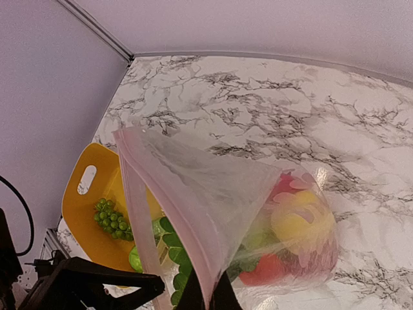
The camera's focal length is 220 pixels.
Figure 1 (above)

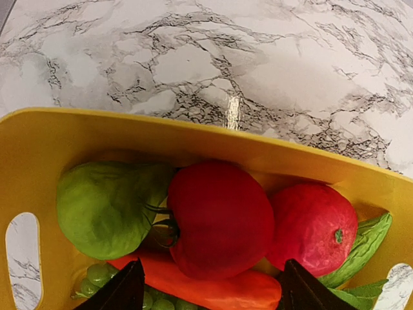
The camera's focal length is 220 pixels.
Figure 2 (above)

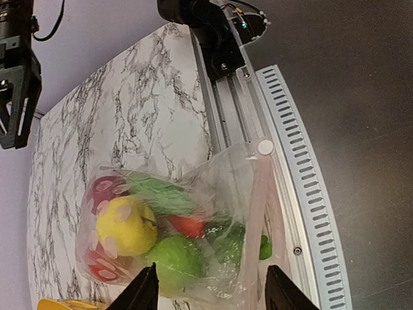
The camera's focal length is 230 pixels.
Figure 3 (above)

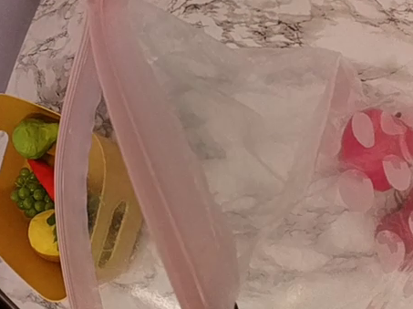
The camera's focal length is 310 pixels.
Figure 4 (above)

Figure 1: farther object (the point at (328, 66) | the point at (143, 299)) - the point at (328, 66)
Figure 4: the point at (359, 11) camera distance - 33.1 cm
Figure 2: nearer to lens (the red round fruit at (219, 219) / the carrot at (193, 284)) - the red round fruit
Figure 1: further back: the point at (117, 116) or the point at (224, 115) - the point at (117, 116)
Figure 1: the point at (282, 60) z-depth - 45.2 cm
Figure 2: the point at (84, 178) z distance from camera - 11.3 cm
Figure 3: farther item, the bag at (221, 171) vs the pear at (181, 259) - the bag
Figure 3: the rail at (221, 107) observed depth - 36.5 cm
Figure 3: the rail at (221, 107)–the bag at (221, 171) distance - 10.7 cm
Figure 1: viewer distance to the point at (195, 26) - 50.5 cm
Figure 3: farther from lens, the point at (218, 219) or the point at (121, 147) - the point at (121, 147)
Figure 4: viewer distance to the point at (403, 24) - 30.6 cm
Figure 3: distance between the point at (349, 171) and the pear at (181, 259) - 23.8 cm
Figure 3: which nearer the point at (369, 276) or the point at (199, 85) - the point at (369, 276)
